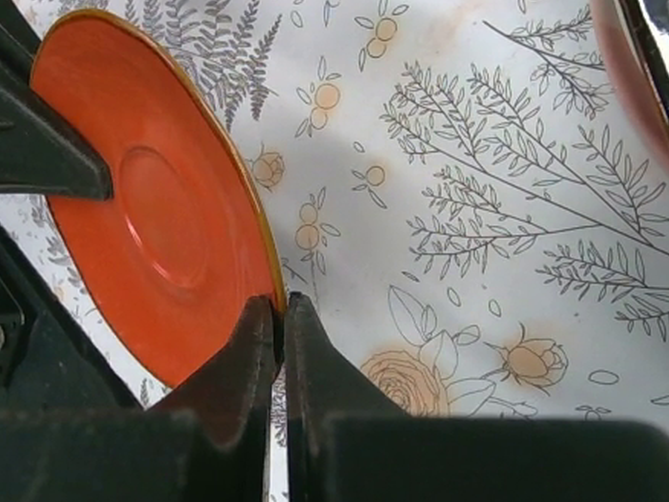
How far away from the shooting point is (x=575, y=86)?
198mm

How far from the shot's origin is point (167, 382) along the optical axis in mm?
193

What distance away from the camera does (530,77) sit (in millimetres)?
206

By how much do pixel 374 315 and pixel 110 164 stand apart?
117 millimetres

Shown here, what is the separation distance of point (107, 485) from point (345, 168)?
22.4cm

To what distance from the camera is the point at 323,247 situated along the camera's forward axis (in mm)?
257

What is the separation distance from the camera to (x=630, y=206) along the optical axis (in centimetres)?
18.9

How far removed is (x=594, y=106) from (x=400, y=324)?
102mm

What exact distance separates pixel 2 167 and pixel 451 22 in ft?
0.545

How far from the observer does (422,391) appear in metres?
0.230

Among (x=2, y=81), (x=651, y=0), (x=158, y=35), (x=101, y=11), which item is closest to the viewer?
(x=651, y=0)

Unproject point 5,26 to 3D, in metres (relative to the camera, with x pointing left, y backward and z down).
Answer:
(0.106, -0.183, -0.072)

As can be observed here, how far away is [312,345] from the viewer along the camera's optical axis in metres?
0.108

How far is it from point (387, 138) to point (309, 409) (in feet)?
0.571

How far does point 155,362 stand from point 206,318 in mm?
33

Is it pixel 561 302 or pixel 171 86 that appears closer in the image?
pixel 171 86

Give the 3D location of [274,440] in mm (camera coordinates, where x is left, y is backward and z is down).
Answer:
(8, -75, 24)

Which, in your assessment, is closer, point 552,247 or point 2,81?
point 2,81

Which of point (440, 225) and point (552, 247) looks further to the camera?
point (440, 225)

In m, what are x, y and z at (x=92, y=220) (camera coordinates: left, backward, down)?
(0.082, -0.198, -0.010)

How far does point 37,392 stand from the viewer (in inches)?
15.72

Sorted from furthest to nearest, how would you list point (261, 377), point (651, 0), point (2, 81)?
point (2, 81), point (651, 0), point (261, 377)

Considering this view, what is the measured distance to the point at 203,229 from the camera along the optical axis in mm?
164
